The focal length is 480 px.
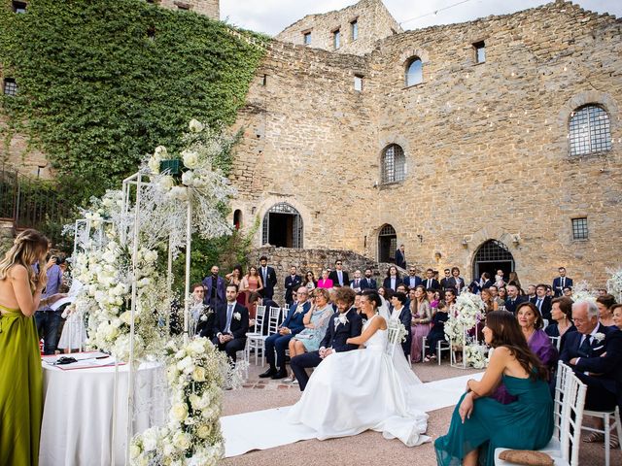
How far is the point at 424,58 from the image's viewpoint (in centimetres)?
1842

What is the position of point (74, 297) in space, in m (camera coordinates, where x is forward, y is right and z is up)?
(4.83, -2.39, -0.65)

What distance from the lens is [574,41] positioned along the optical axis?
48.6 ft

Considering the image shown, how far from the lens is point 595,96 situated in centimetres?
1430

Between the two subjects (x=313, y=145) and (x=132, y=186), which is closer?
(x=132, y=186)

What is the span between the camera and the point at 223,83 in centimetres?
1652

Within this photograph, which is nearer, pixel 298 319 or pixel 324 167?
pixel 298 319

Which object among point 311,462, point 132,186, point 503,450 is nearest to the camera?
point 503,450

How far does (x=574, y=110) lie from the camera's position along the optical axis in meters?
14.8

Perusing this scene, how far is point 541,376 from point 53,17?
1545 cm

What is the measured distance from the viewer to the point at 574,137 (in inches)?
581

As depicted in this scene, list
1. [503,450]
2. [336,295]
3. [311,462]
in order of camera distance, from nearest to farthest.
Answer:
[503,450], [311,462], [336,295]

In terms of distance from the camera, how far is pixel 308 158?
1831cm

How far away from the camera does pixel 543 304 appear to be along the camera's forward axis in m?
9.80

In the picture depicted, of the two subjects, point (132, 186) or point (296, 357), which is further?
point (132, 186)

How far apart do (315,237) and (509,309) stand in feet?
29.7

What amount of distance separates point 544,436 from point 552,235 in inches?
510

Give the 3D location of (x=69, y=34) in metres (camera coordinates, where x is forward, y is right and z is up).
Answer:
(13.88, -7.00, 5.76)

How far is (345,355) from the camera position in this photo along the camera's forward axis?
5188 mm

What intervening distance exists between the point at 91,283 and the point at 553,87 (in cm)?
1564

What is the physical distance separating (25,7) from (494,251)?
53.5 ft

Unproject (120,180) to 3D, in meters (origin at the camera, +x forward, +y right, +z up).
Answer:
(14.20, -5.66, 1.57)

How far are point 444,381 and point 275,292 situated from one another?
7.81m
